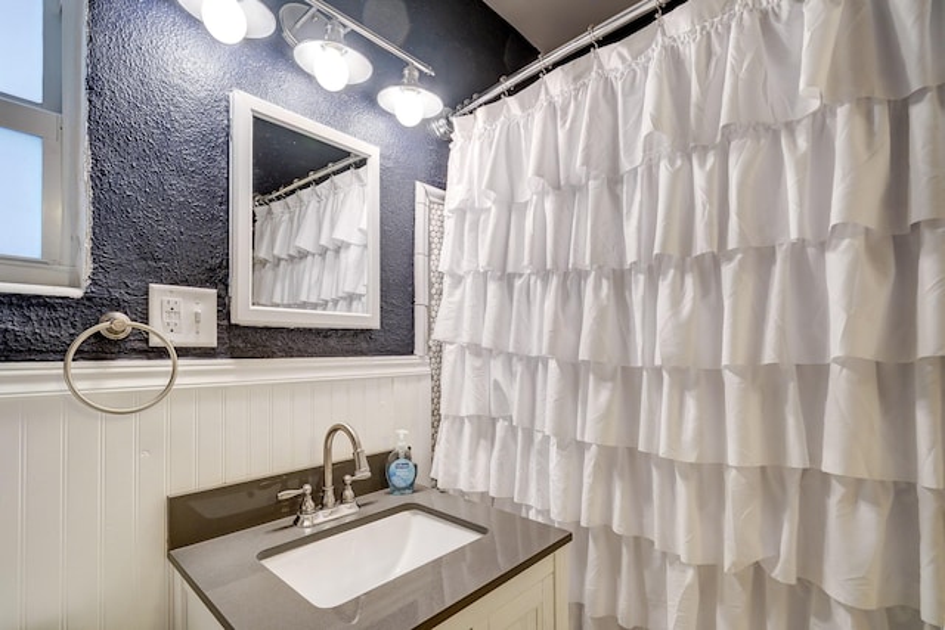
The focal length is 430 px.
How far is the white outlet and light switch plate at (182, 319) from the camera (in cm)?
93.6
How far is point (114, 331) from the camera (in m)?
0.827
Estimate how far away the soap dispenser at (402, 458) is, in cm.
125.5
